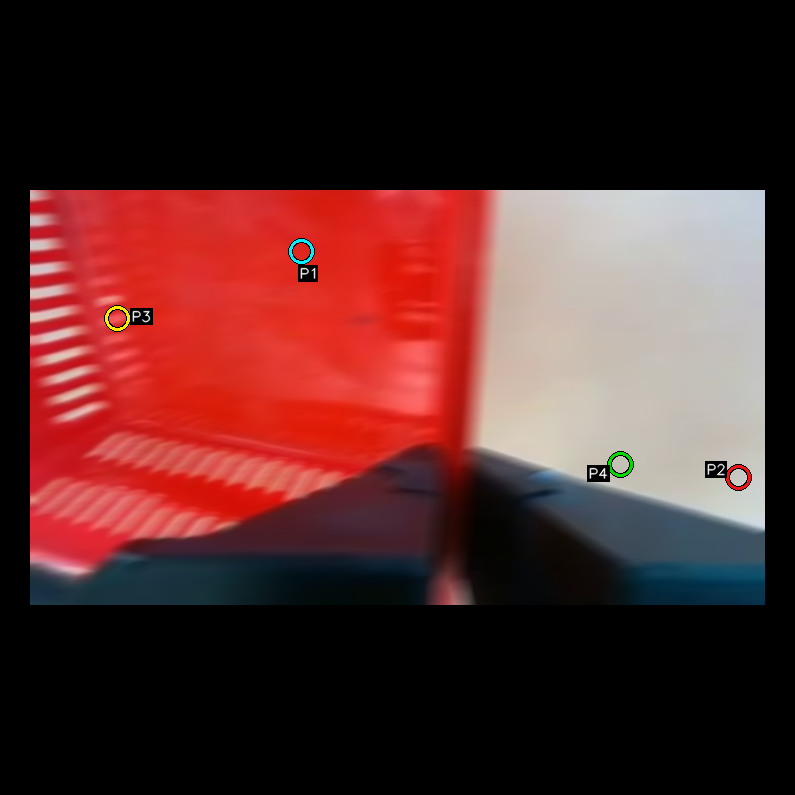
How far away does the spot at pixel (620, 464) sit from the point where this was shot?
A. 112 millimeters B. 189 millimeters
B.
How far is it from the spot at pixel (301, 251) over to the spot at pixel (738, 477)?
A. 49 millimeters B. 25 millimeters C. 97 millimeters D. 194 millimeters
D.
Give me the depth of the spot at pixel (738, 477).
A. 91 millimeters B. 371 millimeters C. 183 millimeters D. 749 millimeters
C.
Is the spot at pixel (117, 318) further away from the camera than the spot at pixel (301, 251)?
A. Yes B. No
A.
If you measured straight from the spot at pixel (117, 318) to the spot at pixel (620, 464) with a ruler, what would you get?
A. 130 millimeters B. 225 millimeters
B.
